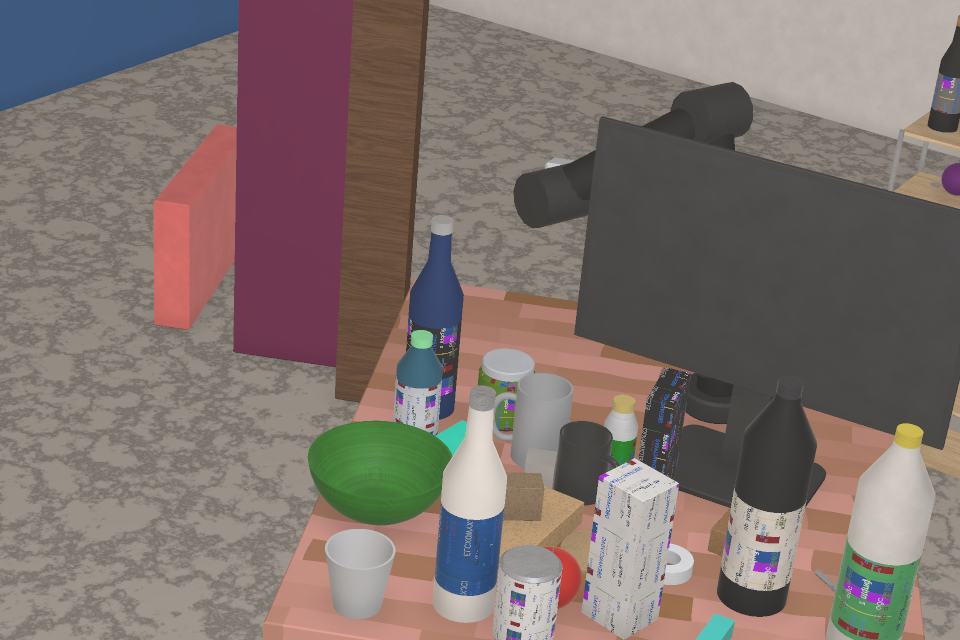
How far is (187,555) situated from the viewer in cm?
329.6

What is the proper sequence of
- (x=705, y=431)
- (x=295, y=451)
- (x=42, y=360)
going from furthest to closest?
(x=42, y=360), (x=295, y=451), (x=705, y=431)

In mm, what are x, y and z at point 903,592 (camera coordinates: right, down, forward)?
(496, 319, 2075)

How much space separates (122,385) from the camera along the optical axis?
3821 mm

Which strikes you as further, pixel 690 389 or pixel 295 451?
pixel 295 451

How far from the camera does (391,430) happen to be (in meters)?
2.40

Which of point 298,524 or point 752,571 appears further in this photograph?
point 298,524

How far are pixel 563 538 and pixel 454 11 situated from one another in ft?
13.80

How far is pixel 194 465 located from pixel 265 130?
2.360 feet

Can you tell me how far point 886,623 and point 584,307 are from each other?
2.113 feet

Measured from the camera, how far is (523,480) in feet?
7.47

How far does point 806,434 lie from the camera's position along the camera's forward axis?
6.896 ft

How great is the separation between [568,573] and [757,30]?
3787 millimetres

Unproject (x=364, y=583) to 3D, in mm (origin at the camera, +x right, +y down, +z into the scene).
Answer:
(-137, 312, 2097)

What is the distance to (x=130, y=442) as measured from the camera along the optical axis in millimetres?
3623

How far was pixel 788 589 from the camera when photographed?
7.258ft

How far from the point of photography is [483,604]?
2139 millimetres
